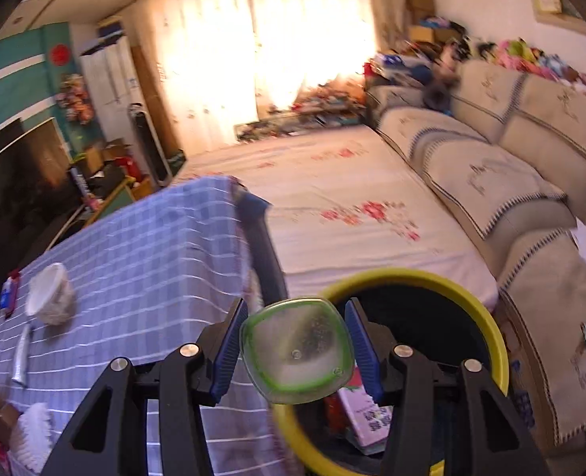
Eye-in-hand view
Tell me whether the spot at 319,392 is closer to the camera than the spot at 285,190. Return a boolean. true
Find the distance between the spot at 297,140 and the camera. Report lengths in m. about 2.04 metres
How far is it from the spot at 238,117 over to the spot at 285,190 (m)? about 1.54 metres
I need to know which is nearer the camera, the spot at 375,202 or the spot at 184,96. the spot at 375,202
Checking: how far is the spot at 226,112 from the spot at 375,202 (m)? about 2.00 metres
